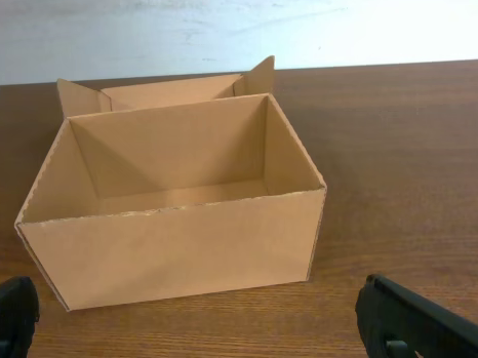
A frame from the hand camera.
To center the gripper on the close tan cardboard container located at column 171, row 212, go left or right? left
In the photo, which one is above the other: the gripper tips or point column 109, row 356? the gripper tips
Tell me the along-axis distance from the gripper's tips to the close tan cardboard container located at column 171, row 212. about 105 millimetres
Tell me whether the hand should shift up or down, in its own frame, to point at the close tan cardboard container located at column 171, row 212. down
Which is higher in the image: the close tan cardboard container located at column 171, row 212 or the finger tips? the close tan cardboard container located at column 171, row 212
